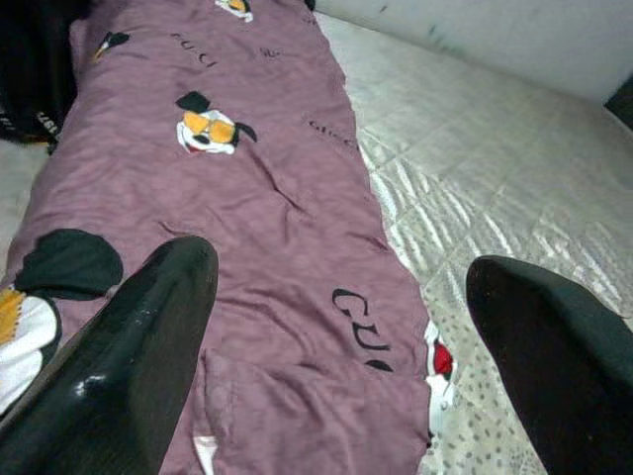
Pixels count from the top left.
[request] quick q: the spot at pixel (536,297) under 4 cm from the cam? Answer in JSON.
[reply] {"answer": false}
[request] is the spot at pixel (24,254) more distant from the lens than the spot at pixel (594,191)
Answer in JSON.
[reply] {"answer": false}
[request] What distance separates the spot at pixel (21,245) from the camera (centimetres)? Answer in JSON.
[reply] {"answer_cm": 42.3}
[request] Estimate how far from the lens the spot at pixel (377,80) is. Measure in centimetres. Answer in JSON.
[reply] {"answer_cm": 101.3}
